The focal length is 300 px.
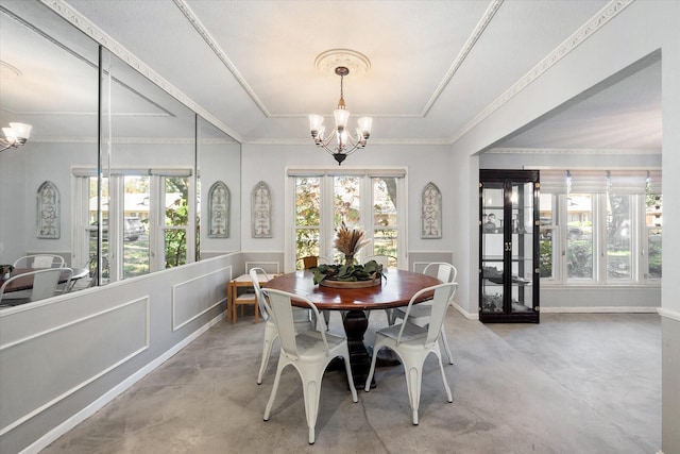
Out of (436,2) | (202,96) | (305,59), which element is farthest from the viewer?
(202,96)

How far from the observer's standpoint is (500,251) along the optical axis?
4129mm

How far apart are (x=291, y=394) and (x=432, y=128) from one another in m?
3.68

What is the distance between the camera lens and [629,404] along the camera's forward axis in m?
2.20

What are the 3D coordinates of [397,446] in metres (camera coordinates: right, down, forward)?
(0.34, 1.29, 1.76)

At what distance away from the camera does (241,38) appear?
222cm

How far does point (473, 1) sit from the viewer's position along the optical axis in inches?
72.4

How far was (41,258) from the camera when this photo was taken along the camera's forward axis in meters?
1.82

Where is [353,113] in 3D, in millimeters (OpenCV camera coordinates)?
(162, -1388, 3641)

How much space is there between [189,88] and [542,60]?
3.18 meters

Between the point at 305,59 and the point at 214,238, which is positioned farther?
the point at 214,238

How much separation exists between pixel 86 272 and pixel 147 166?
1.20 m

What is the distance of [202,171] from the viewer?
3654 mm

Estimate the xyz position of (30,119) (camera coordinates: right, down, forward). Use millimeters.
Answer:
(-1776, -616, 1710)

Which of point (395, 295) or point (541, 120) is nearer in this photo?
point (395, 295)

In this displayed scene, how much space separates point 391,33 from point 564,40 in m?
1.24

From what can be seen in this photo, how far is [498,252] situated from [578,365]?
162cm

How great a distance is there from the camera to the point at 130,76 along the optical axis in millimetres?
2514

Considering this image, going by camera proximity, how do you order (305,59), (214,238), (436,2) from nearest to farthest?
(436,2), (305,59), (214,238)

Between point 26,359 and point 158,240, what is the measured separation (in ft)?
4.58

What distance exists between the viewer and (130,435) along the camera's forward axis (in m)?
1.86

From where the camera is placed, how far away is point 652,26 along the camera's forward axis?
1.57m

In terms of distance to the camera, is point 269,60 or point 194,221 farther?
point 194,221
